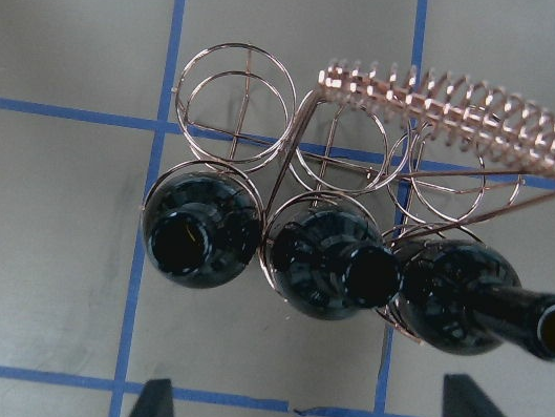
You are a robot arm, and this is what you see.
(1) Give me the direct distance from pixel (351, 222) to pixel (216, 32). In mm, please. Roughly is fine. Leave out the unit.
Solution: 266
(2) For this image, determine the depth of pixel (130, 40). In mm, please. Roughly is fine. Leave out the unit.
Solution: 456
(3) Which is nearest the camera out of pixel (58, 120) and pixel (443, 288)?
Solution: pixel (443, 288)
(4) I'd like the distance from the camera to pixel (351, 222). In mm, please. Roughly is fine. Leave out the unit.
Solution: 291
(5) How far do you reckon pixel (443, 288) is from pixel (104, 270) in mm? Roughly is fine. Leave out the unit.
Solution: 296
